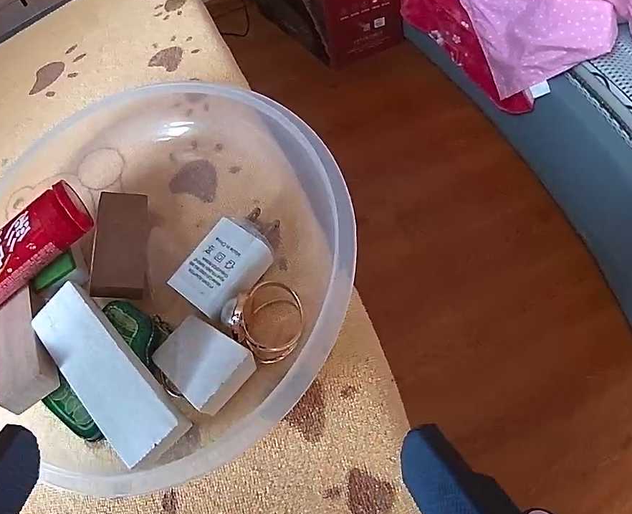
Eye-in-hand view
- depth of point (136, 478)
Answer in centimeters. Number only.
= 14.4
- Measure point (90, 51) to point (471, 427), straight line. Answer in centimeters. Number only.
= 87.1
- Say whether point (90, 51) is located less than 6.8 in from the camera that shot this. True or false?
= False.
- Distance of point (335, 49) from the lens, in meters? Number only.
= 1.233
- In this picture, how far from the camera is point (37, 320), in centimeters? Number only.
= 17.5
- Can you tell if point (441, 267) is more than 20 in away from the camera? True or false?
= True.
